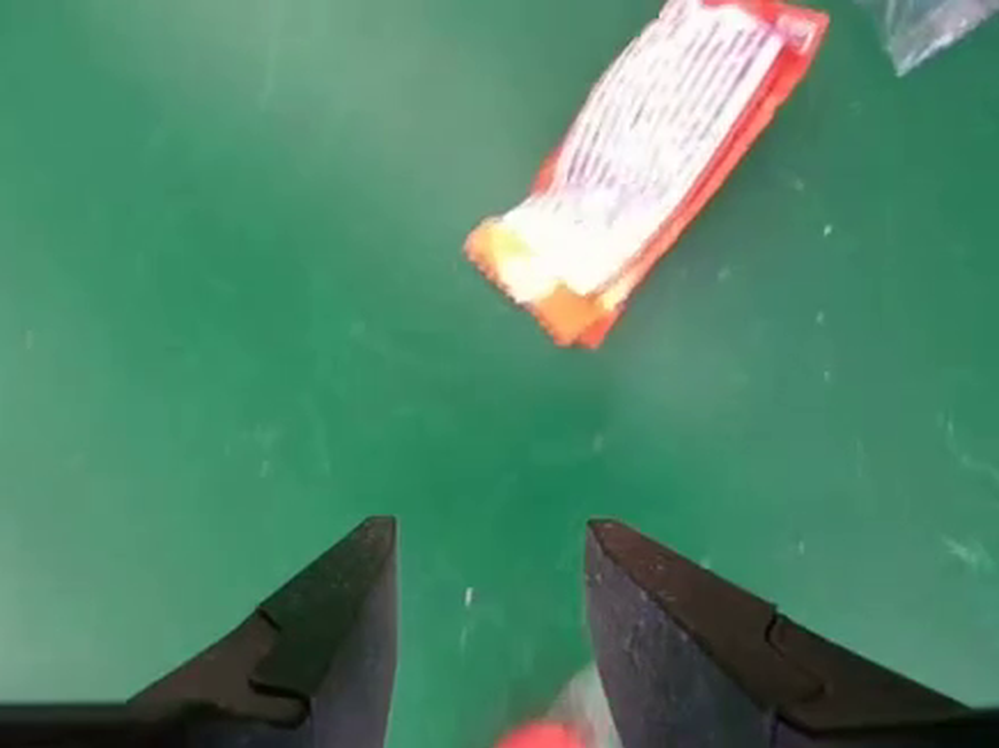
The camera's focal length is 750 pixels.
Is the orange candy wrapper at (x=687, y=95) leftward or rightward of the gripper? right
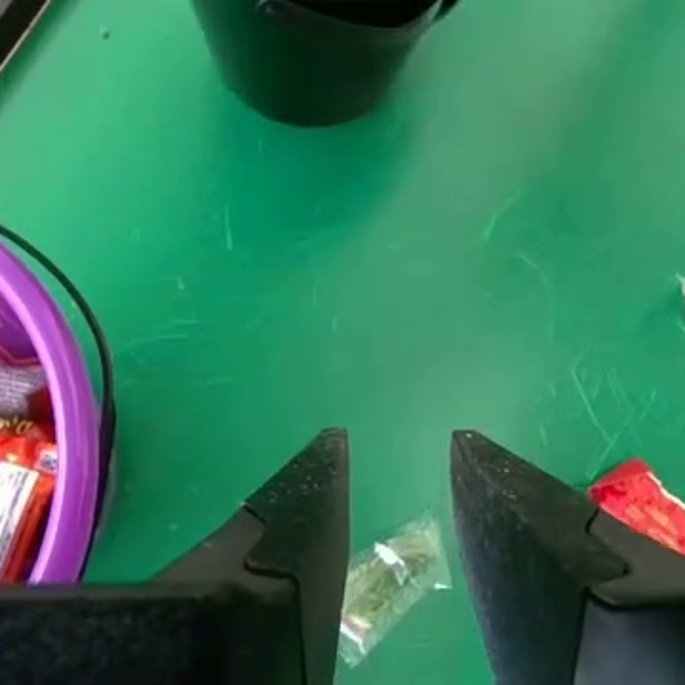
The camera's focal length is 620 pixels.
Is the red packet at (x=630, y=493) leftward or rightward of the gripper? right
